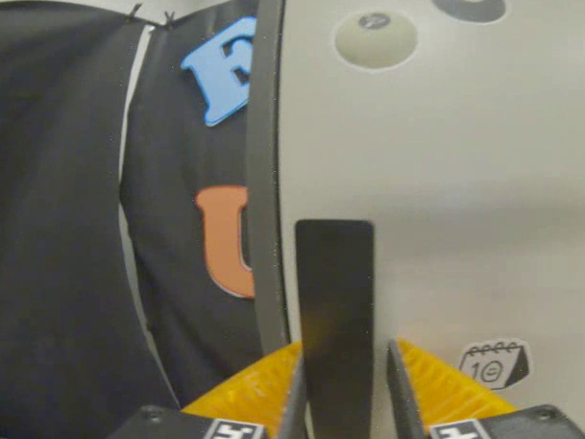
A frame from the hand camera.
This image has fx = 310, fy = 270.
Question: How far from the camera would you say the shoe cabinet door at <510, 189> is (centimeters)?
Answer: Maybe 11.4 centimeters.

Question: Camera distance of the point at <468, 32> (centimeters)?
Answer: Close to 11.3 centimeters.

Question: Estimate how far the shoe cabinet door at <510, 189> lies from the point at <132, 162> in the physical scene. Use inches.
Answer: Somewhere around 40.3 inches.

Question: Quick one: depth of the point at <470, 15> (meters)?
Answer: I'd say 0.111 meters.

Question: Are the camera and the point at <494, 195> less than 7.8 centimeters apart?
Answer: no

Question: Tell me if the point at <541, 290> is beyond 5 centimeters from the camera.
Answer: yes

